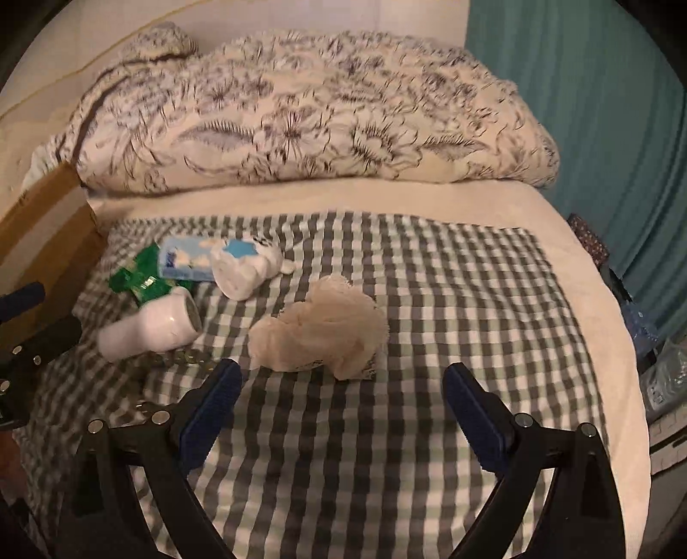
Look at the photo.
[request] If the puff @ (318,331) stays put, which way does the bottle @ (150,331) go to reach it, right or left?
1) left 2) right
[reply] 2)
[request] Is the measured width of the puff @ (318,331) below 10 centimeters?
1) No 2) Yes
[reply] 2)
